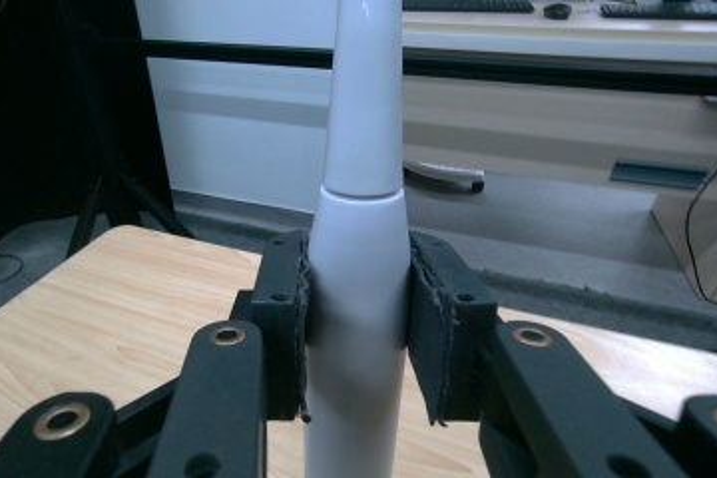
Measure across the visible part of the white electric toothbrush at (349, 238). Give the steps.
True span ≈ 2.0 cm
Opposite edges: (311, 238), (407, 240)
Apparent span = √((407 - 311)² + (240 - 238)²) = 96 px
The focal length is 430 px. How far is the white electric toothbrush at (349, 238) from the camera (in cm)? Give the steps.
Distance = focal length × true span / apparent span = 430 × 2.0 / 96 = 9.0 cm
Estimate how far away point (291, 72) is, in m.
1.330
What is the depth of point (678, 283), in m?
1.342
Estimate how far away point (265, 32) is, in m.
1.256
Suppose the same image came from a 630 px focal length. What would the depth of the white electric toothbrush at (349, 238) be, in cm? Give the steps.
Distance = focal length × true span / apparent span = 630 × 2.0 / 96 = 13.1 cm
